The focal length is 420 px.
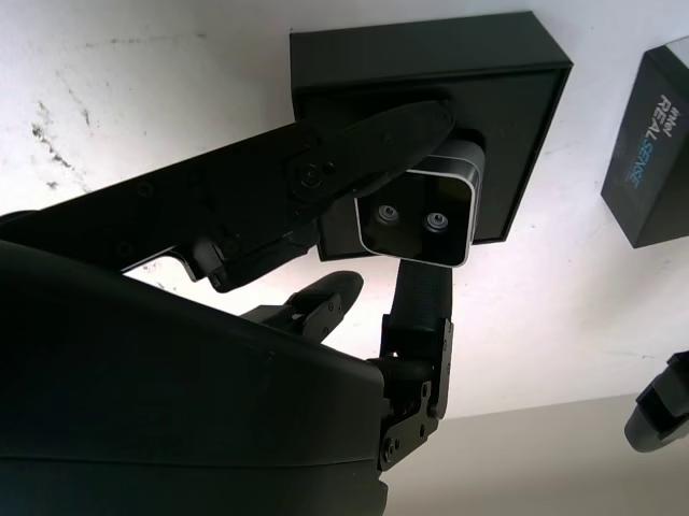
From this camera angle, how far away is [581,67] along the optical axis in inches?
6.64

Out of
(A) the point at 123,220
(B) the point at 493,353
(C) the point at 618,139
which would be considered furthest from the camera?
(B) the point at 493,353

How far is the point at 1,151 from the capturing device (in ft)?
0.575

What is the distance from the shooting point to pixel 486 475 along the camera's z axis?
2.839 ft

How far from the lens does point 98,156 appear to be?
0.182 meters

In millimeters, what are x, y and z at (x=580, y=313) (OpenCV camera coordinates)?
(201, 48, 372)

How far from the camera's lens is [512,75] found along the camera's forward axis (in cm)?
12.7

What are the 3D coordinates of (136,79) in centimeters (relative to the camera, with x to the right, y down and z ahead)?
(-8.1, -6.7, 15.6)

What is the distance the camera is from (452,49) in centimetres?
13.4

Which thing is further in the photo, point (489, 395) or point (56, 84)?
point (489, 395)

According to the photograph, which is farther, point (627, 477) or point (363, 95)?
point (627, 477)

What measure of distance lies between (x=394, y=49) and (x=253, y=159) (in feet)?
0.258

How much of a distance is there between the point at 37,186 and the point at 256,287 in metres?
0.133

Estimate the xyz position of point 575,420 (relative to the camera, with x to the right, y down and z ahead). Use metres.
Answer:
(0.388, 0.284, 0.734)

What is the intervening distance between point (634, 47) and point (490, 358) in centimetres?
33.4

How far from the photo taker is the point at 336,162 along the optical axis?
93mm

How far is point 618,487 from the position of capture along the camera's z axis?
836mm

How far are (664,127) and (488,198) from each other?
71 millimetres

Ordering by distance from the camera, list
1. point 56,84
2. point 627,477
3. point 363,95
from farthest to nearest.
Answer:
point 627,477
point 56,84
point 363,95

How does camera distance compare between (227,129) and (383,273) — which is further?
(383,273)

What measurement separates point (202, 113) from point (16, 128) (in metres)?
0.074

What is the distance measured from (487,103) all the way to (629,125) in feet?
0.316

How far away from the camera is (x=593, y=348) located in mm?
452
